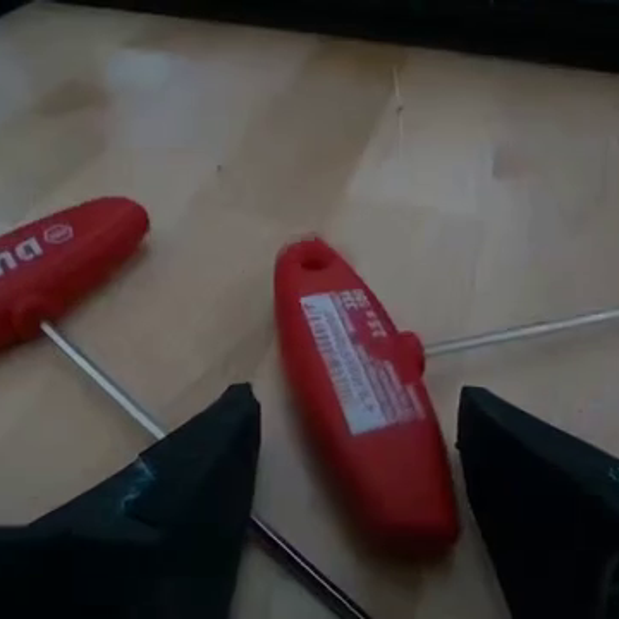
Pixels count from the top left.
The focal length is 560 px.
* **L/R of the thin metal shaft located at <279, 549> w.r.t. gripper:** left
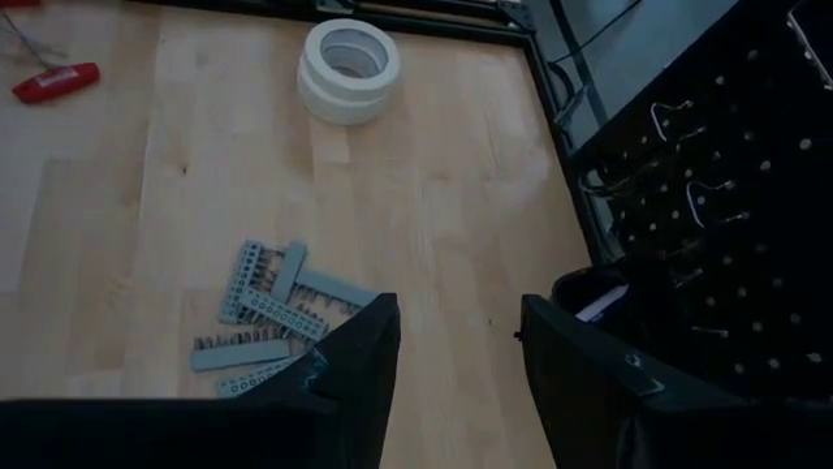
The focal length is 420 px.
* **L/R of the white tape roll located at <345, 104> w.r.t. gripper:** left
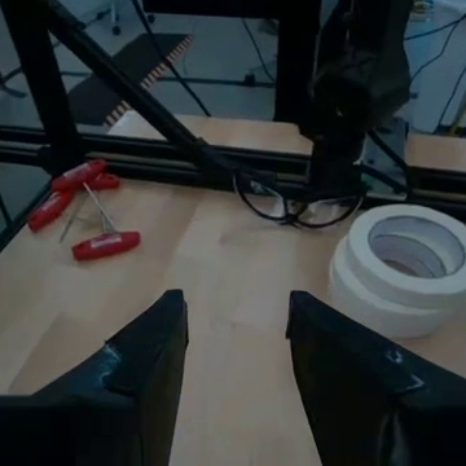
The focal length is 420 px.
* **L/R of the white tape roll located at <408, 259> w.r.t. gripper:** right
